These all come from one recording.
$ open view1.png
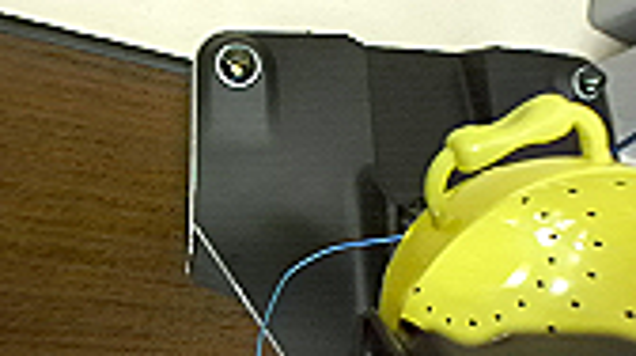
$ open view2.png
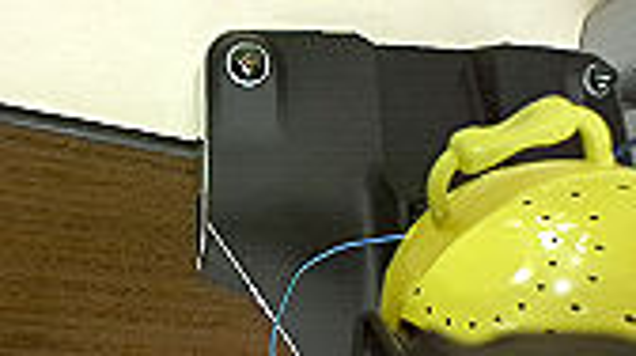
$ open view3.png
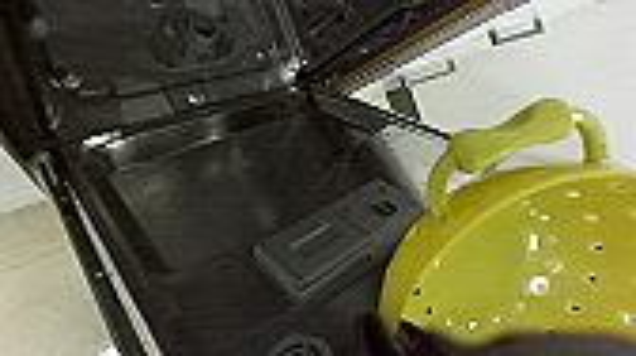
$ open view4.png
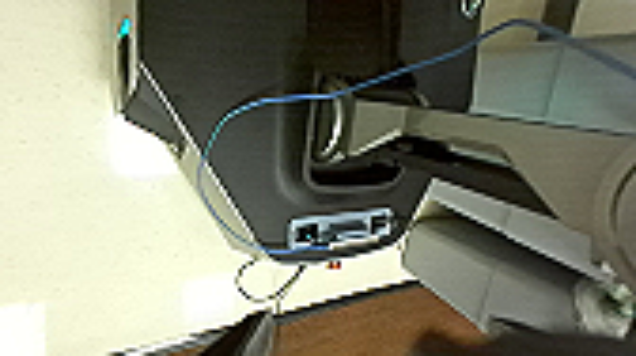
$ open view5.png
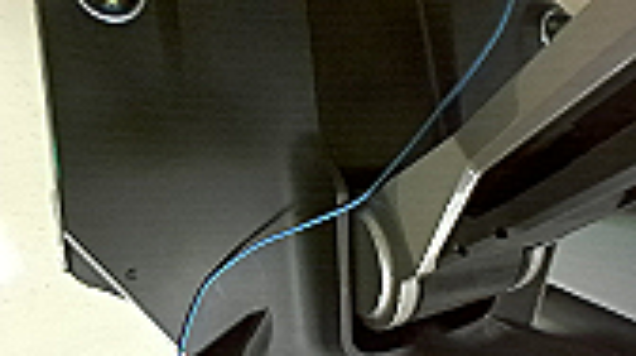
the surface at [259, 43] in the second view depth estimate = 44.4 cm
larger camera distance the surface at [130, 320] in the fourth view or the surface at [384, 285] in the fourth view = The surface at [384, 285] in the fourth view
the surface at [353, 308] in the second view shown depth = 40.5 cm
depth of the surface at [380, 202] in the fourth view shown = 66.5 cm
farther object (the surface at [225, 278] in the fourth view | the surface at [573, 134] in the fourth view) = The surface at [225, 278] in the fourth view
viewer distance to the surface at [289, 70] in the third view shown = 83.0 cm
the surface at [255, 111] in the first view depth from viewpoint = 44.0 cm
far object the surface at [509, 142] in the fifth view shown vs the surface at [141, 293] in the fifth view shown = The surface at [141, 293] in the fifth view shown
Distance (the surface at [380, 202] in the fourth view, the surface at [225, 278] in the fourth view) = 50.0 cm
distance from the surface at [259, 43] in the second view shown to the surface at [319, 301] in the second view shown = 33.0 cm
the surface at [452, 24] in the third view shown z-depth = 52.2 cm
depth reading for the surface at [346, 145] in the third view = 60.5 cm
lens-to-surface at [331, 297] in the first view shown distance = 40.6 cm
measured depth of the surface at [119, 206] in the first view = 55.3 cm
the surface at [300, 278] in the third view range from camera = 33.0 cm
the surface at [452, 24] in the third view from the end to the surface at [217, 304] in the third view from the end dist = 50.3 cm
